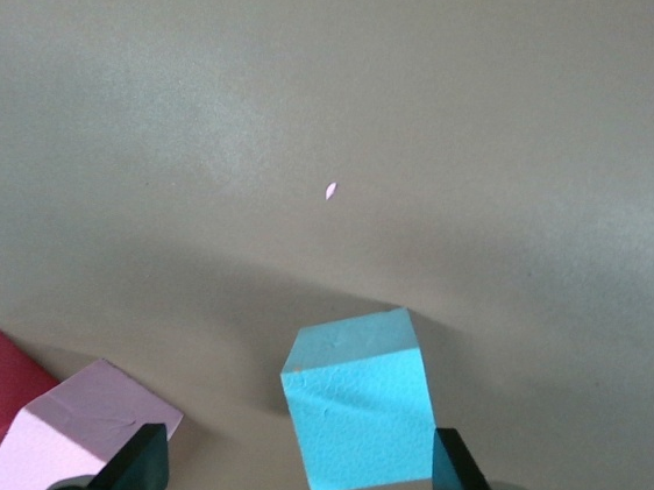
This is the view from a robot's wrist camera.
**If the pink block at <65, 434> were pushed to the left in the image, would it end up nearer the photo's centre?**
No.

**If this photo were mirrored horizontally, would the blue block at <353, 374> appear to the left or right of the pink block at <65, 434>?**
Left.

